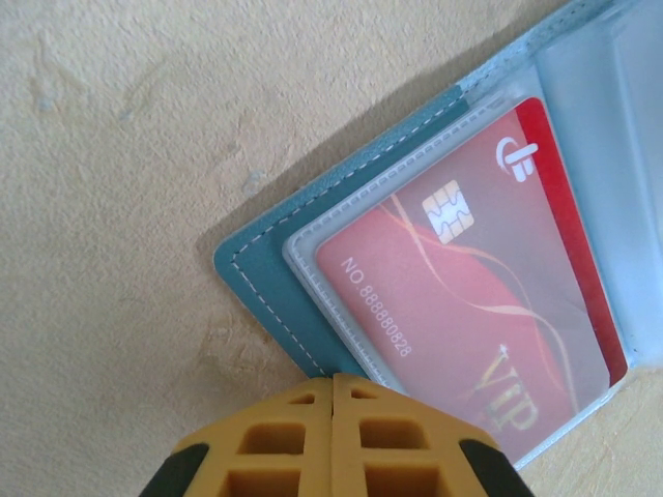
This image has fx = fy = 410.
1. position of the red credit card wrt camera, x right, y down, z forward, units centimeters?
3.3, 1.2, 8.8
